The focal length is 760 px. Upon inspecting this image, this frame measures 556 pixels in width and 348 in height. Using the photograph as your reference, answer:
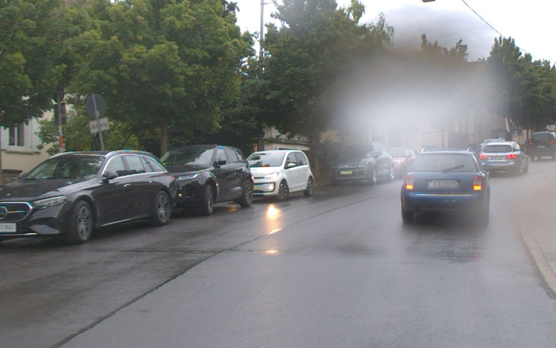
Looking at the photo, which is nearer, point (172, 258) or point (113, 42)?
point (172, 258)

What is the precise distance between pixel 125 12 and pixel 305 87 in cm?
1100

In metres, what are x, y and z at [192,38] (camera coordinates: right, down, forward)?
(-2.43, -3.65, 21.66)

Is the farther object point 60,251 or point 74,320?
point 60,251

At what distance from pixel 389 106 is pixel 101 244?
4568cm

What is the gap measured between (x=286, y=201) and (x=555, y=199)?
7302 millimetres

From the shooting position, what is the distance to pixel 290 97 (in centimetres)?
3364

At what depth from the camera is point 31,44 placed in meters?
15.0

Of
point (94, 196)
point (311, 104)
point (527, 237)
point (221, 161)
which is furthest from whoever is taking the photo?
point (311, 104)

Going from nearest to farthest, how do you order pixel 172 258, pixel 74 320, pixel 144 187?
pixel 74 320
pixel 172 258
pixel 144 187

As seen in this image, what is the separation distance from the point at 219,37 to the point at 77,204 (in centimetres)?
1022

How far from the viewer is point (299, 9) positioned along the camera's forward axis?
32291mm

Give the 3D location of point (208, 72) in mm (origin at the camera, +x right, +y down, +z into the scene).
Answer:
(-1983, -2774, 22014)

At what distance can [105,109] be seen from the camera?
19795 mm

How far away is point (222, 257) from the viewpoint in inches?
416

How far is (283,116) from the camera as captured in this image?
33726 millimetres

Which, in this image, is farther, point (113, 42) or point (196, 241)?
point (113, 42)

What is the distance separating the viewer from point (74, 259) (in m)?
11.0

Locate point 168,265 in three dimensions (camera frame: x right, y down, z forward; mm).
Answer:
(-1416, 1118, 10015)

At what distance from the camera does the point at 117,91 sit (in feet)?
68.1

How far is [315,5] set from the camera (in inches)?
1276

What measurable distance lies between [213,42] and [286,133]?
45.7 ft

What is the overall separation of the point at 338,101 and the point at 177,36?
1251 centimetres
